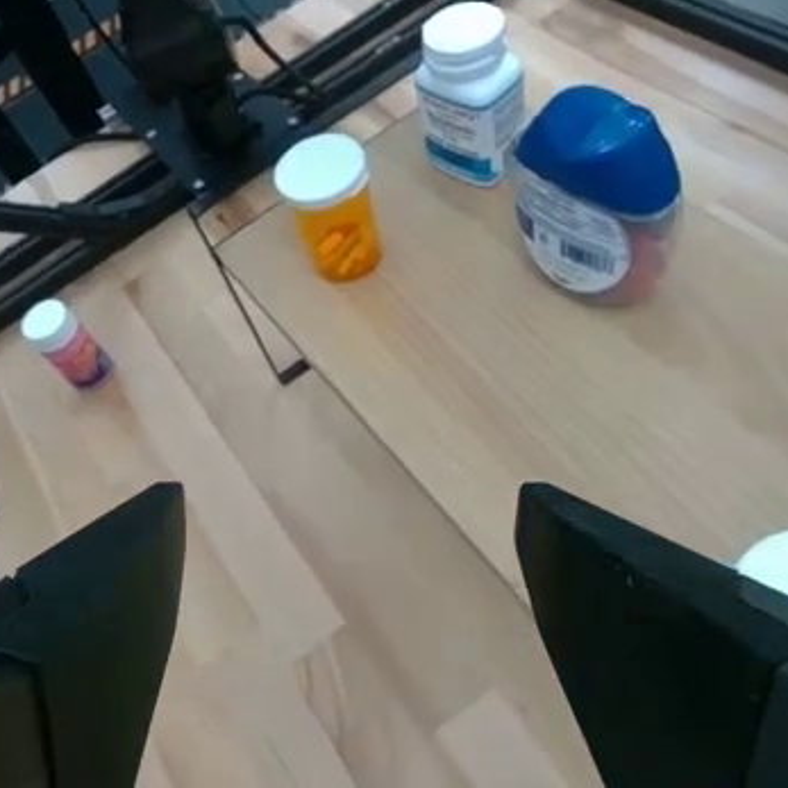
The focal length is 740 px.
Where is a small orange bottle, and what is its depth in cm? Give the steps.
Pixel: (323, 173)
Endpoints: (315, 137), (338, 281)
Size in the image = √((338 - 315)² + (281 - 137)²) = 146 px
Physical size ≈ 7.5 cm
Depth = focal length · physical size / size in the image = 740 · 7.5 / 146 = 38.0 cm
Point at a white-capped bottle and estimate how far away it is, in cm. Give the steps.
Pixel: (468, 73)
Endpoints: (418, 94), (523, 94)
Size in the image = 523 - 418 = 105 px
Physical size ≈ 5.2 cm
Depth = focal length · physical size / size in the image = 740 · 5.2 / 105 = 36.6 cm
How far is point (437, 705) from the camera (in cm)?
41.2
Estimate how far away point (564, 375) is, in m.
0.33
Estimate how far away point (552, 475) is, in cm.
31.0
